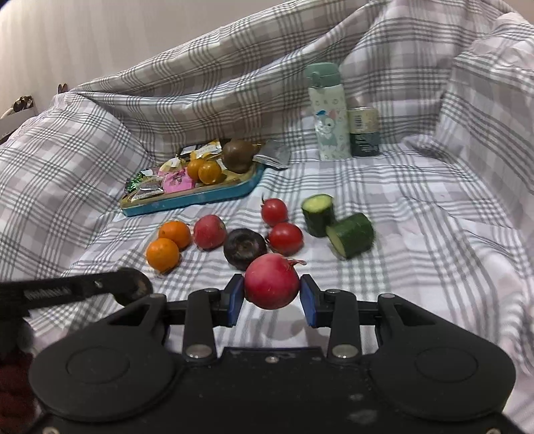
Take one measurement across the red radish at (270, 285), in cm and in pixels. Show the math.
True size ≈ 3.2 cm
Edge pixels: (265, 309), (279, 253)
Size in pixels = √((279 - 265)² + (309 - 253)²) = 58 px
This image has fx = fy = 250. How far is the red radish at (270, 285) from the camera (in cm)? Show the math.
Distance from the camera = focal length · true size / size in pixels = 250 · 3.2 / 58 = 13.8 cm
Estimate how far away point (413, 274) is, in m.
0.200
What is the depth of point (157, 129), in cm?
56.0
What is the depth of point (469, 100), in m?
0.267
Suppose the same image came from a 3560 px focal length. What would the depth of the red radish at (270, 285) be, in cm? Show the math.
Distance from the camera = focal length · true size / size in pixels = 3560 · 3.2 / 58 = 196.4 cm
